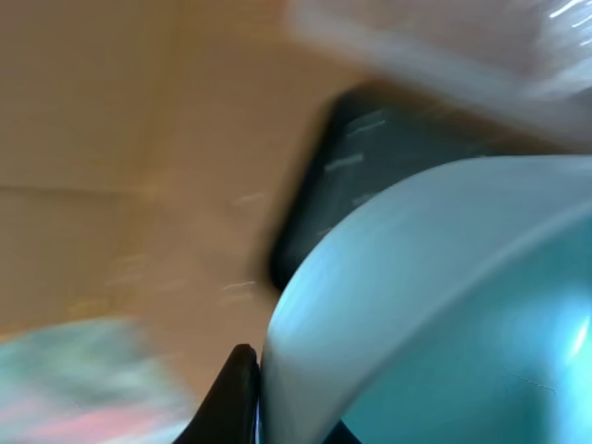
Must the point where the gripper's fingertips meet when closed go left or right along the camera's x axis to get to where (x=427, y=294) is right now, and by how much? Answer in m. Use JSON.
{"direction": "right", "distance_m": 0.027}

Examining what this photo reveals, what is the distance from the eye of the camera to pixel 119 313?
0.607 m

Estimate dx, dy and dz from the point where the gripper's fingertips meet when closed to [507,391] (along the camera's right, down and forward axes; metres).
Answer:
(0.074, 0.019, 0.034)

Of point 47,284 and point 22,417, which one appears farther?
point 22,417

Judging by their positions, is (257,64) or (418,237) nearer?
(418,237)

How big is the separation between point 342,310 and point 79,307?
0.613 meters

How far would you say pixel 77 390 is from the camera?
63.1 cm

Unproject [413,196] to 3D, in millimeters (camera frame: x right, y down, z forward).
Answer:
(23, -5, 81)

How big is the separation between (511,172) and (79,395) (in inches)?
29.69

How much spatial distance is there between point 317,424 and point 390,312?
0.78 inches

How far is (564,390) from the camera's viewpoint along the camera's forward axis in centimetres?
12.6

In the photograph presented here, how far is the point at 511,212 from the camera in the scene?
6.4cm

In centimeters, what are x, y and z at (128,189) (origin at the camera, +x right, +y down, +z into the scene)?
(-24.1, -4.7, 55.9)

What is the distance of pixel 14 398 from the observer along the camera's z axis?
55.8cm

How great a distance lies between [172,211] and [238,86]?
186mm

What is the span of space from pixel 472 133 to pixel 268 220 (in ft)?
0.671

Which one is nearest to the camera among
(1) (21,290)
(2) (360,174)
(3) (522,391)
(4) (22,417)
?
(3) (522,391)

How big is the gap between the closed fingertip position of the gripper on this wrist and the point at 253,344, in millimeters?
343

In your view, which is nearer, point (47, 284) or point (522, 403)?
point (522, 403)

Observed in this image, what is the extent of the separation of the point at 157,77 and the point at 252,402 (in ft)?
1.759

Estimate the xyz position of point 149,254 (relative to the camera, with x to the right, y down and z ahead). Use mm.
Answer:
(-208, 46, 554)

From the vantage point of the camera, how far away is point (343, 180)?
35.1cm

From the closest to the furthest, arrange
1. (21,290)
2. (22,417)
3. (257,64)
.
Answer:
1. (257,64)
2. (21,290)
3. (22,417)

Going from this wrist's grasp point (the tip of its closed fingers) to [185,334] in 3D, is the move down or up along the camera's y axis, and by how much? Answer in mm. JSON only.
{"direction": "down", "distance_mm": 109}

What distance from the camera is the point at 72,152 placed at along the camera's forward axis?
480 mm

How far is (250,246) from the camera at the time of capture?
1.400 feet

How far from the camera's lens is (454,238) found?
6.6cm
